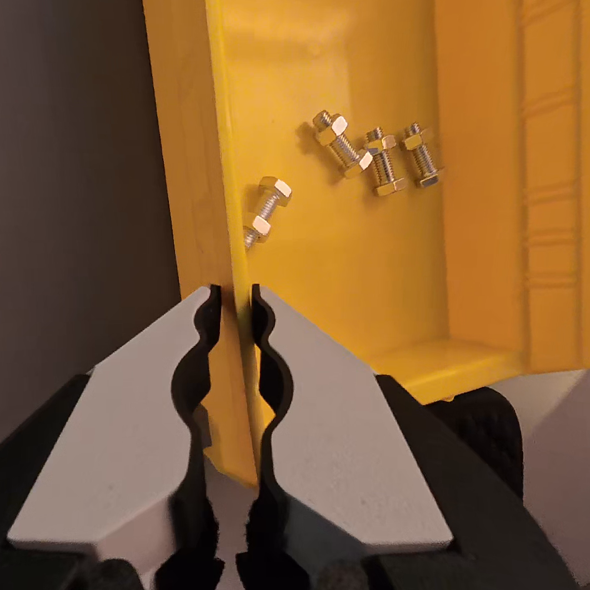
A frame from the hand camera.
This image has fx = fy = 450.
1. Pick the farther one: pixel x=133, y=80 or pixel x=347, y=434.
pixel x=133, y=80
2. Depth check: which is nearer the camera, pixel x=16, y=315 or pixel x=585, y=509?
pixel x=16, y=315
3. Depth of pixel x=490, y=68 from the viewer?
281 millimetres
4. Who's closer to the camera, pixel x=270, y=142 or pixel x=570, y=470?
pixel x=270, y=142
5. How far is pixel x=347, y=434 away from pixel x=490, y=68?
269 millimetres
